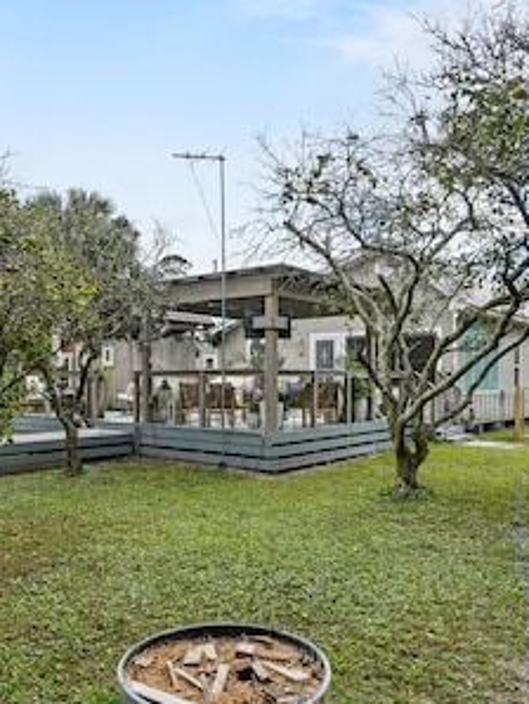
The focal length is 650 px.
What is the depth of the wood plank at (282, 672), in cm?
253.4
